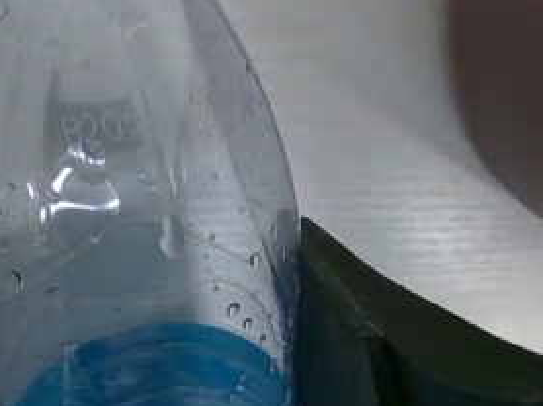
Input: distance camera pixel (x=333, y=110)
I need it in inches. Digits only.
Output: 7.0
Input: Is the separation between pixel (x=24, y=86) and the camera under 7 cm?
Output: No.
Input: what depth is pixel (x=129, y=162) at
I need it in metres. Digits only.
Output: 0.101
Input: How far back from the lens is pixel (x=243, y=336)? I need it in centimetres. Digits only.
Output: 11.4
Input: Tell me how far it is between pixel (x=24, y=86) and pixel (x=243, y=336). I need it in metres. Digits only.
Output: 0.047
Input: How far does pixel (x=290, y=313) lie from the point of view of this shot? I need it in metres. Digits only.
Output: 0.126
